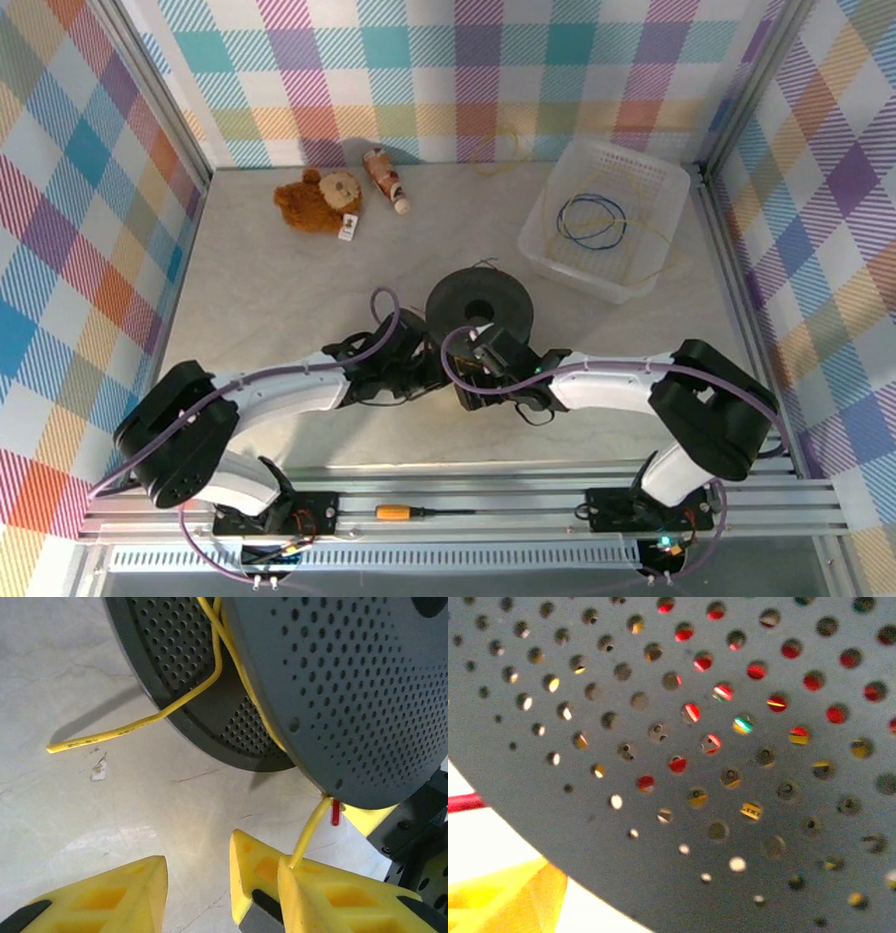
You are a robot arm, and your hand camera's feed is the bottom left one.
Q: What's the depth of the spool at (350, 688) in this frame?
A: Roughly 6.6cm.
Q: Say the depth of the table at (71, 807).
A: Roughly 10.1cm.
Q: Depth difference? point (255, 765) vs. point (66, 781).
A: Roughly 5.4cm.
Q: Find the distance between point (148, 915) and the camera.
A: Roughly 7.1cm.
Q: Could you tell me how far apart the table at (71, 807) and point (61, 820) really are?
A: Roughly 0.6cm.
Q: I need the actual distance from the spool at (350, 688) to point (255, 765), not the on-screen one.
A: Roughly 9.0cm.
